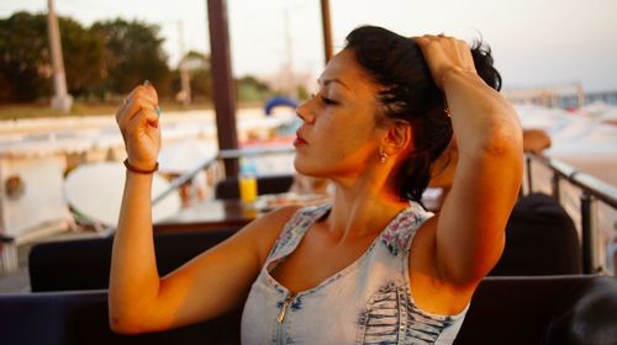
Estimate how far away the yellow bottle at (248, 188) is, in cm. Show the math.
Opposite edges: (247, 174), (249, 203)
Real span ≈ 16.4 cm
Apparent span = √((249 − 247)² + (203 − 174)²) = 29 px
Focal length ≈ 610 px
Distance = focal length × real span / apparent span = 610 × 16.4 / 29 = 345.0 cm
